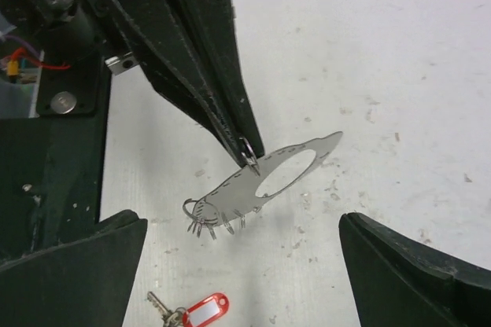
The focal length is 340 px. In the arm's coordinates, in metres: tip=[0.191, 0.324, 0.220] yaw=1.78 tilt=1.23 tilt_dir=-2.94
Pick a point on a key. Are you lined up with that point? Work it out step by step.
Key: pixel (172, 317)
Where the gripper would land if lowered vertically: (239, 269)
Error right in the picture ~ -0.066 m
Error up in the picture ~ -0.046 m
Picture right, in the arm's axes = (cos(yaw), sin(yaw)) = (cos(1.78), sin(1.78)) = (-0.208, 0.978)
Picture up, in the arm's axes = (-sin(yaw), cos(yaw)) = (-0.978, -0.208)
Move = error right * picture right + error up * picture up = -0.066 * (-0.208, 0.978) + (-0.046) * (-0.978, -0.208) = (0.059, -0.055) m
Target = tip + move = (0.191, 0.324) + (0.059, -0.055) = (0.250, 0.269) m
Distance to move = sqrt(0.059**2 + (-0.055)**2) = 0.081 m
Lined up (within 0.02 m)? 0.081 >= 0.02, so no
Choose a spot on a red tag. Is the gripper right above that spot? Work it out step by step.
Red tag: pixel (212, 307)
Where the gripper would land if lowered vertically: (239, 269)
Error right in the picture ~ -0.027 m
Error up in the picture ~ -0.037 m
Picture right, in the arm's axes = (cos(yaw), sin(yaw)) = (cos(1.78), sin(1.78)) = (-0.208, 0.978)
Picture up, in the arm's axes = (-sin(yaw), cos(yaw)) = (-0.978, -0.208)
Move = error right * picture right + error up * picture up = -0.027 * (-0.208, 0.978) + (-0.037) * (-0.978, -0.208) = (0.042, -0.019) m
Target = tip + move = (0.191, 0.324) + (0.042, -0.019) = (0.233, 0.305) m
Distance to move = sqrt(0.042**2 + (-0.019)**2) = 0.046 m
Lined up (within 0.02 m)? 0.046 >= 0.02, so no
